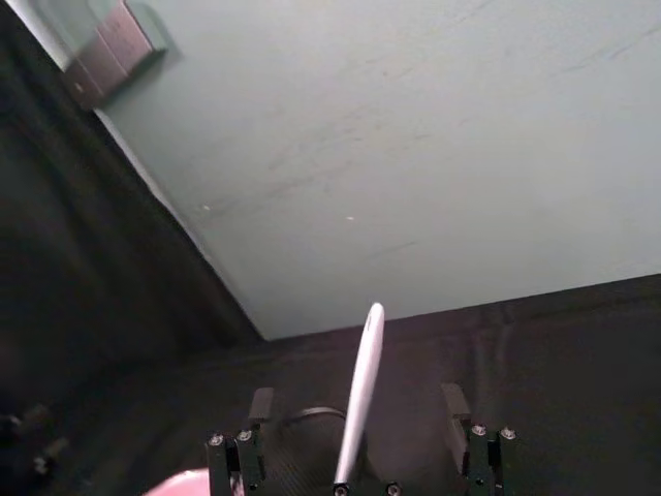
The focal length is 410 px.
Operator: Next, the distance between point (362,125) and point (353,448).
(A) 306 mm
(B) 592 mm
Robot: B
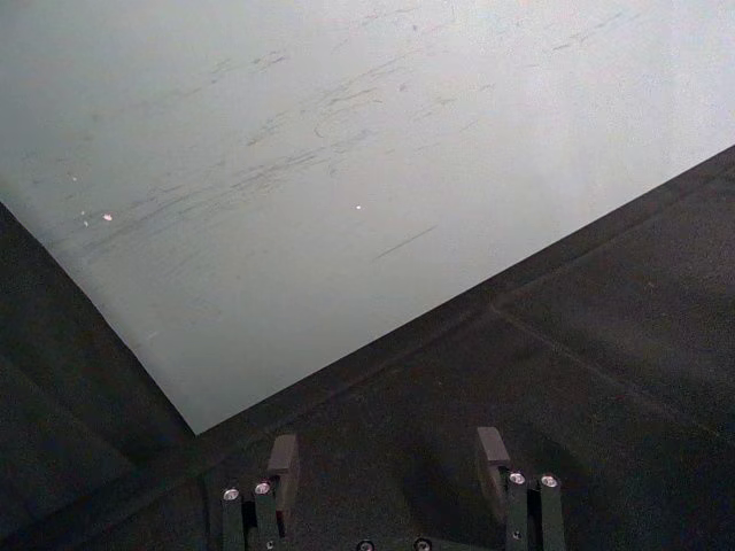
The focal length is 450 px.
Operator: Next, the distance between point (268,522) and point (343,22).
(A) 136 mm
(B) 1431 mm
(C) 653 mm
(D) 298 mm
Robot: C
